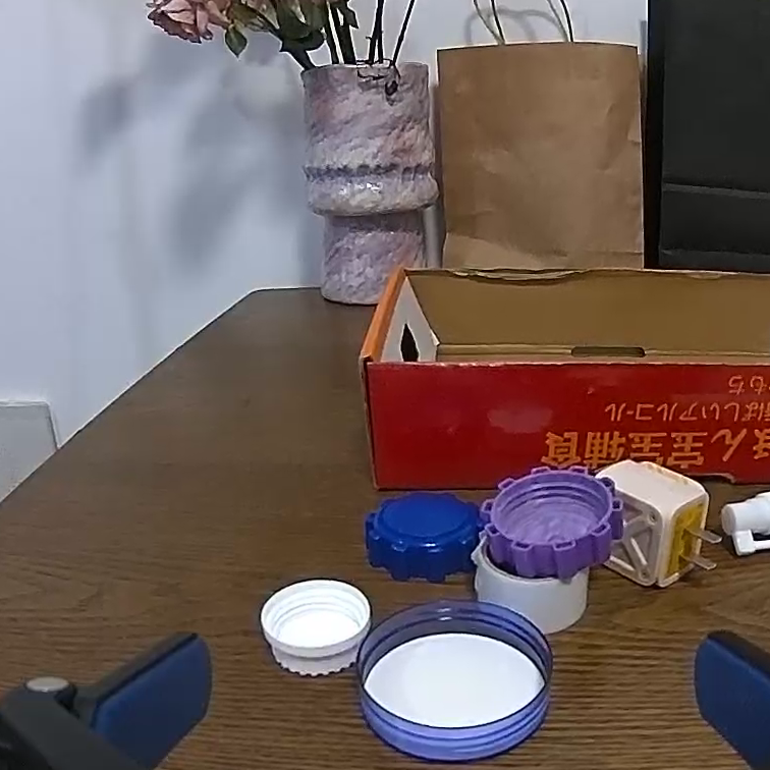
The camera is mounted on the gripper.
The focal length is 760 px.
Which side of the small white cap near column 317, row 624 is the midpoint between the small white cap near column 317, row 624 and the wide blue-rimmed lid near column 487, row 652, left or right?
right
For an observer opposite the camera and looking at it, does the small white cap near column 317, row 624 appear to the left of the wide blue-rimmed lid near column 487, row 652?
no
